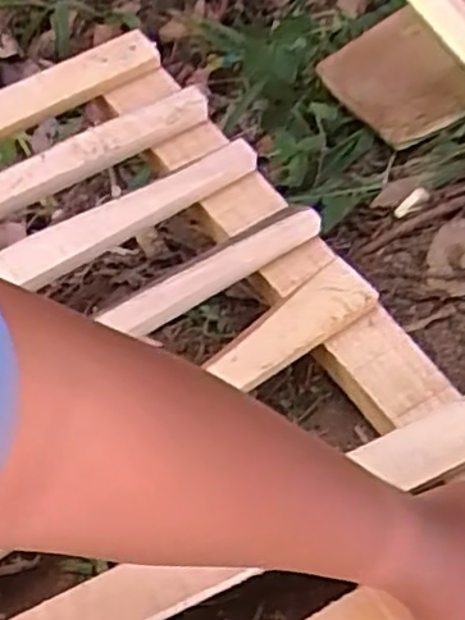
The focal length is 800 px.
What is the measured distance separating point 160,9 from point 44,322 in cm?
102.7

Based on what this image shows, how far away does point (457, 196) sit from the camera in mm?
683

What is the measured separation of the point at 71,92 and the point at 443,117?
1.039ft

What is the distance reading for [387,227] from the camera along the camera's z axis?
2.272ft

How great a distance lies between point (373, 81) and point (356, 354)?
34.9 cm

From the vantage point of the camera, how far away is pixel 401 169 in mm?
735

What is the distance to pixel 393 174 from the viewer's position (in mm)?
733

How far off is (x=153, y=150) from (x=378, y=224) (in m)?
0.194

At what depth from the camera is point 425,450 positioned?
49.7 cm

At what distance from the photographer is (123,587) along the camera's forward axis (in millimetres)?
445

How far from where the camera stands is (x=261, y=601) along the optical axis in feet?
1.601

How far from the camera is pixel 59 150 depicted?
0.645 m

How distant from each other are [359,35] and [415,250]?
31.6 cm

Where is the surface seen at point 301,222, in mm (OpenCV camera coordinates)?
(47, -59, 601)

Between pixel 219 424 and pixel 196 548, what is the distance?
5.8cm

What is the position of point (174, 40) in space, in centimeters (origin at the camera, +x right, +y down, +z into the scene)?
(-7.9, -33.9, 110.2)

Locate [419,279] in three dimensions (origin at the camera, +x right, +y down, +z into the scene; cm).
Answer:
(14.0, -1.9, 64.8)

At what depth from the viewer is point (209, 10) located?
46.58 inches
